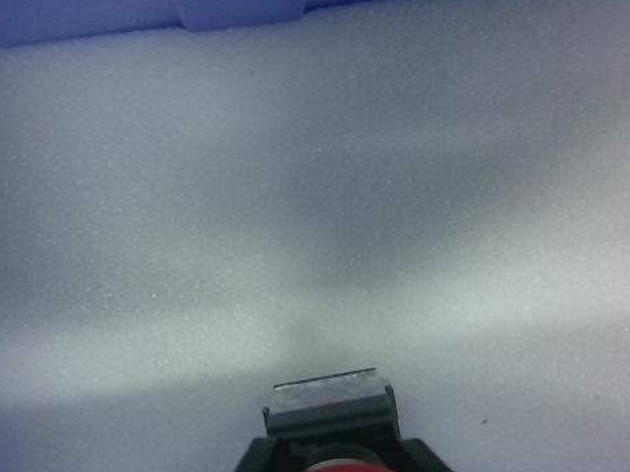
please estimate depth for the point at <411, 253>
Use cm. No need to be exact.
19 centimeters.
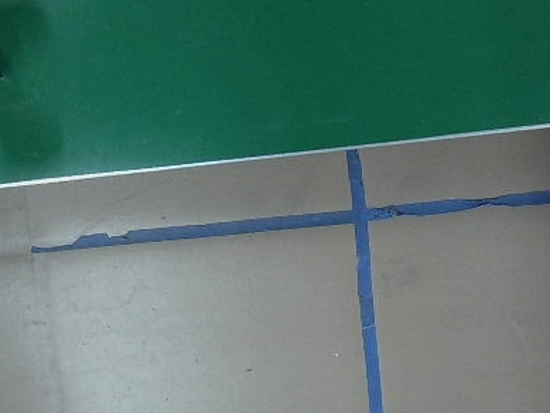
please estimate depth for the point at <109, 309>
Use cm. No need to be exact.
50 centimeters.
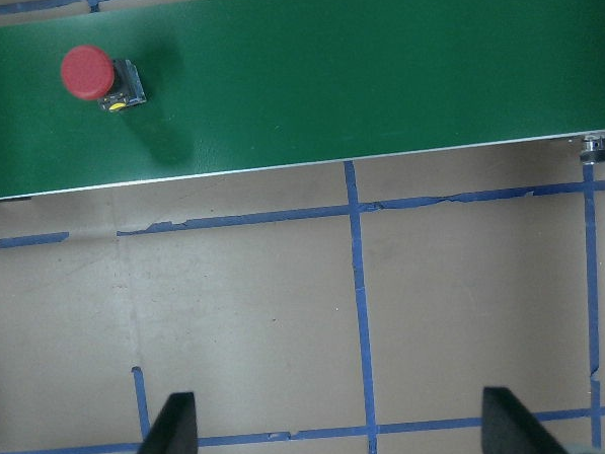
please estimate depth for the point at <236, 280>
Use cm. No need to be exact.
50 centimeters.
